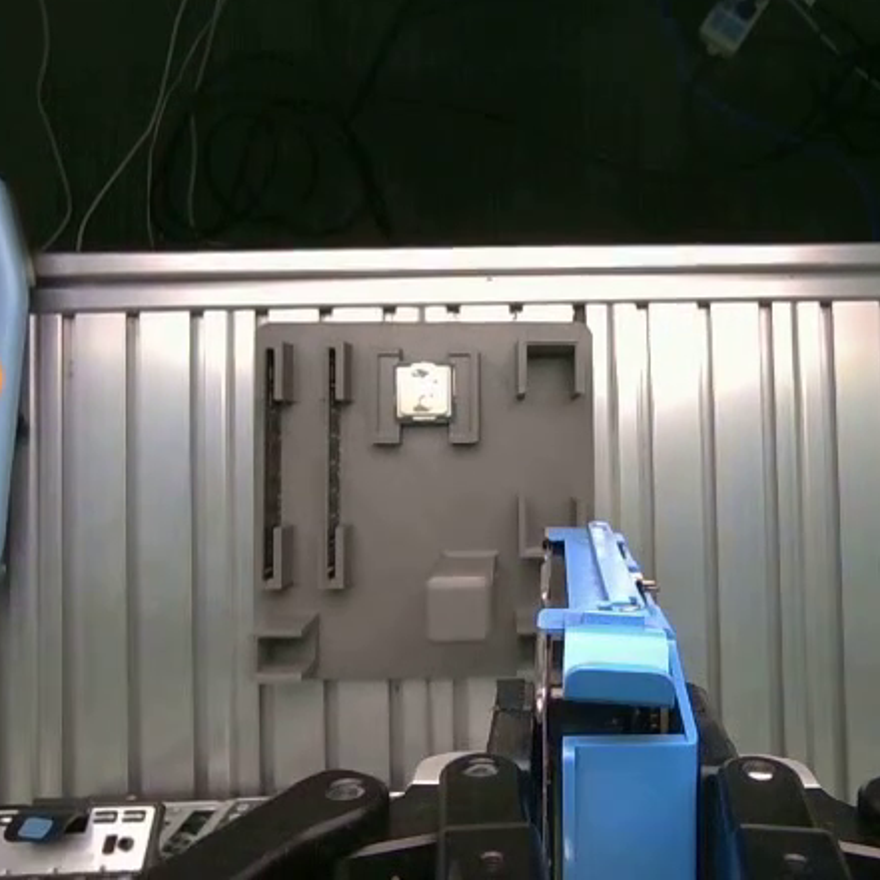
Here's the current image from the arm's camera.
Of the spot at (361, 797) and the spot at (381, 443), the spot at (381, 443) is lower.
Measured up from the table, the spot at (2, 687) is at 0 millimetres.
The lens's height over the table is 498 millimetres.
